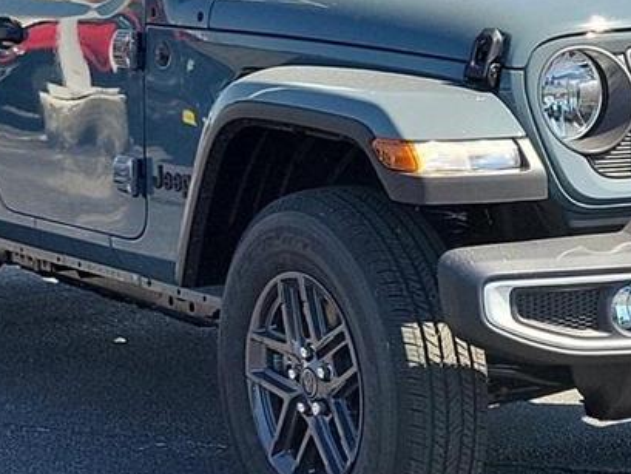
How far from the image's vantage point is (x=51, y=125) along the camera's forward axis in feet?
19.8

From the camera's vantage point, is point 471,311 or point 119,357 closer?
point 471,311

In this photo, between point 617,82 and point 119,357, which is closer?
point 617,82

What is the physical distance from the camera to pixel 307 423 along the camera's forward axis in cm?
500

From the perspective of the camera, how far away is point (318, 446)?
4.97 meters

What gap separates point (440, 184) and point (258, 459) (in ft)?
3.43

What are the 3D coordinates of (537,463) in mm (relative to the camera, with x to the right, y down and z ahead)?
(623, 636, 5854)

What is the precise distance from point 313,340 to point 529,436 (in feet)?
4.72

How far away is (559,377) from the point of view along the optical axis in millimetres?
4885

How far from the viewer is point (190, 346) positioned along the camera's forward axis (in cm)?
761

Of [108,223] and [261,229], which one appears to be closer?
[261,229]

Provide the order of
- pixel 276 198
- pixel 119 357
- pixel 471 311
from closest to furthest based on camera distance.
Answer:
pixel 471 311 → pixel 276 198 → pixel 119 357

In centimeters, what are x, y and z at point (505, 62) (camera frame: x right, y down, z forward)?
(42, -39, 462)

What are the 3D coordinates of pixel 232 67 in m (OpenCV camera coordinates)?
(-0.21, -0.43, 5.30)

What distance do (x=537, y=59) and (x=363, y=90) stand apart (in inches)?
15.5

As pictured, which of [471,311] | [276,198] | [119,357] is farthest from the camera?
[119,357]

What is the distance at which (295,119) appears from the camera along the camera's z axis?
15.6ft

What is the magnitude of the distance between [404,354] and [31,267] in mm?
2257

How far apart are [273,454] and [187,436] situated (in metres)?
1.25

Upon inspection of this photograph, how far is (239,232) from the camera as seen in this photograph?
548 centimetres

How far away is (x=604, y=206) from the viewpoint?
4652 mm

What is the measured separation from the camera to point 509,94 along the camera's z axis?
4.61 metres

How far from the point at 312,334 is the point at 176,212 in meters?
0.76
